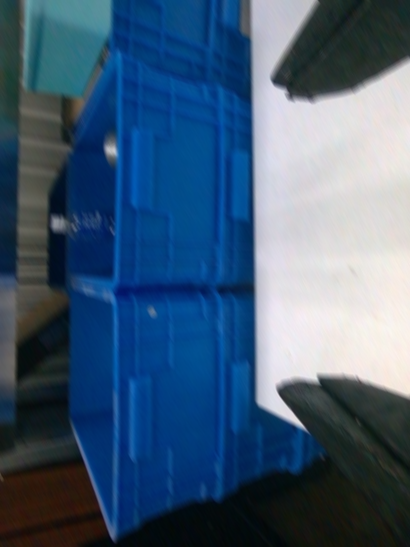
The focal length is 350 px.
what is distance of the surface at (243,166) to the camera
52.5 cm

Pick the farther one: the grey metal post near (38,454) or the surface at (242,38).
the grey metal post near (38,454)

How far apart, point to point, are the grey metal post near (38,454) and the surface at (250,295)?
55.1 cm

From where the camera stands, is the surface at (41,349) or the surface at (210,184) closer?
the surface at (210,184)

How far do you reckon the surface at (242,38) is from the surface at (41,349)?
111.2 cm

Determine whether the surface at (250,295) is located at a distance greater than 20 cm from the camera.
yes

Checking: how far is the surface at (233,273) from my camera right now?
53.1 cm

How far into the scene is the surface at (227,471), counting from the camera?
51.1 cm

